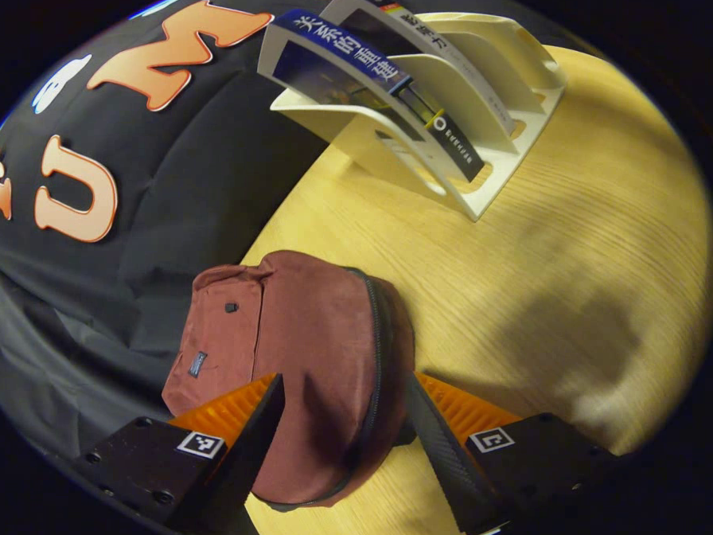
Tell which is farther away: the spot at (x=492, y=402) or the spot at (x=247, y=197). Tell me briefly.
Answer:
The spot at (x=247, y=197) lies farther out.
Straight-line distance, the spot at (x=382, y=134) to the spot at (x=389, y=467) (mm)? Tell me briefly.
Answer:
About 279 mm apart.
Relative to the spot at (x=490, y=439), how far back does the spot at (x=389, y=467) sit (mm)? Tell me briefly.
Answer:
80 mm more distance.
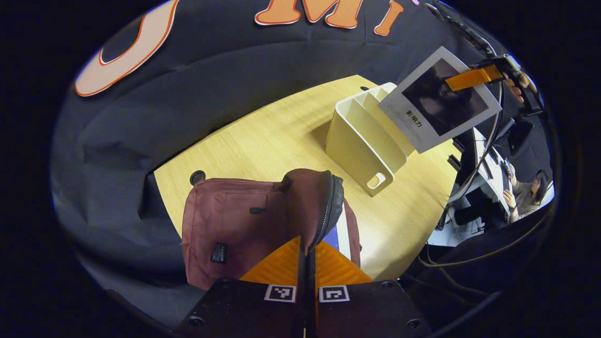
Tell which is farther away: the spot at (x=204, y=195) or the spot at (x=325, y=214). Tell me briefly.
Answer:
The spot at (x=204, y=195) lies farther out.
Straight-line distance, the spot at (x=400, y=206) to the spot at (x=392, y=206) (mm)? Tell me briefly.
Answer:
About 34 mm apart.
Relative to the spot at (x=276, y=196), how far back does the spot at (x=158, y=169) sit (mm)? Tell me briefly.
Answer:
61 mm more distance.
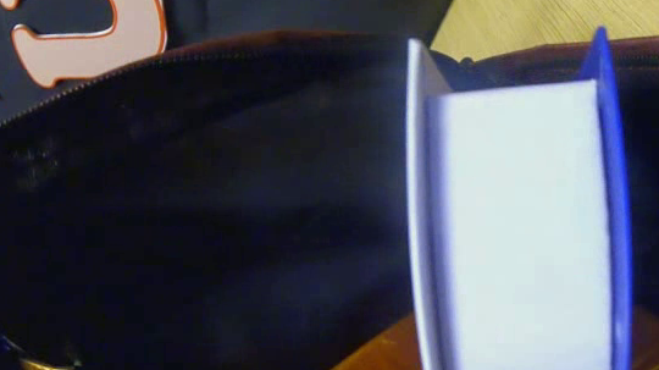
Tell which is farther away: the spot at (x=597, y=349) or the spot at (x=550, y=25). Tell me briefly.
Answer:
The spot at (x=550, y=25) lies farther out.
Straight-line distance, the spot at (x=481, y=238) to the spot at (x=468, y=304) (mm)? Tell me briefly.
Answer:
About 16 mm apart.
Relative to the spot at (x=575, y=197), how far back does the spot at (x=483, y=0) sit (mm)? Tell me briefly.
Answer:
318 mm more distance.
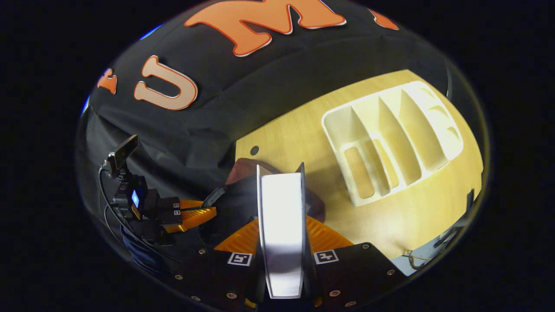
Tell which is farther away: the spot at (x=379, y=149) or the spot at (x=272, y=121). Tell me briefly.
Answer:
The spot at (x=272, y=121) lies farther out.
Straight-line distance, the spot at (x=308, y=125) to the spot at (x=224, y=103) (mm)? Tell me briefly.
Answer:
About 360 mm apart.
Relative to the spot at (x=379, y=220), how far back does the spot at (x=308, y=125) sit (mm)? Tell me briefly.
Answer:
269 mm more distance.
